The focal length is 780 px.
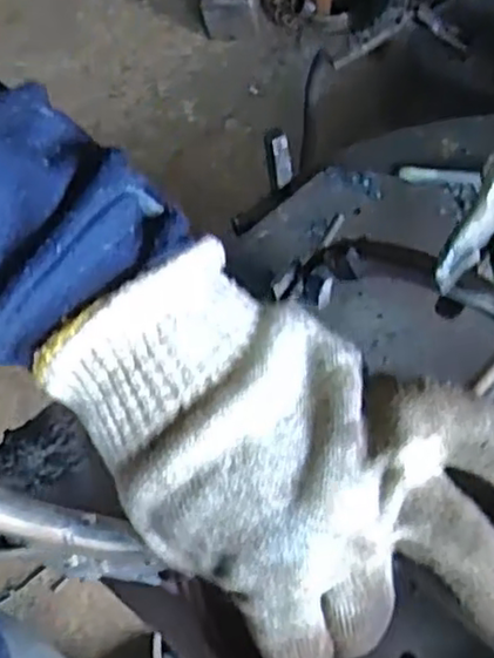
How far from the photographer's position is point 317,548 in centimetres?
22.9

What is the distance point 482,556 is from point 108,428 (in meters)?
0.126

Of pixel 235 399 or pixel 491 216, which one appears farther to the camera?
pixel 491 216

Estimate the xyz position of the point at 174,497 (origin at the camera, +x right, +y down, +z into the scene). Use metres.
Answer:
(-0.022, 0.051, 0.236)

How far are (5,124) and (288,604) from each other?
0.165 meters

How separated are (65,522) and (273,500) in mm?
79

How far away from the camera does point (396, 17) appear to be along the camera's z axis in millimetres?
521

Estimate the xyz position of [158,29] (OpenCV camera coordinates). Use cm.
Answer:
(-17.9, -62.3, 170.2)

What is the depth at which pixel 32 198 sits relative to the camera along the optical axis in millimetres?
236

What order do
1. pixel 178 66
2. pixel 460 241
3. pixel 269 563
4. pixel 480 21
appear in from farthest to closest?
pixel 178 66 > pixel 480 21 > pixel 460 241 > pixel 269 563

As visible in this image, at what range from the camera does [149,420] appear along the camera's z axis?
0.238 meters

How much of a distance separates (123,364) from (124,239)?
0.125 ft

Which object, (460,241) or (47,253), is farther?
(460,241)

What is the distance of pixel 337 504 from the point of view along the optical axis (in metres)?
0.229

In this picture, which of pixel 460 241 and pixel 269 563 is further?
pixel 460 241

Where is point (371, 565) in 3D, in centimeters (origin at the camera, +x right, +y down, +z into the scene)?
(3.9, 7.4, 23.9)

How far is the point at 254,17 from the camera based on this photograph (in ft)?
5.374

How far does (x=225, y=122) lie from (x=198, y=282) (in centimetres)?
138.7

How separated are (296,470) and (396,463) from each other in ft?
0.110

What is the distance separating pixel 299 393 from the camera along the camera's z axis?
24.7cm

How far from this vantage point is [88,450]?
0.419 meters

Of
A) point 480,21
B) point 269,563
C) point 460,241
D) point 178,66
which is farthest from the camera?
point 178,66

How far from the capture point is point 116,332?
0.235 m
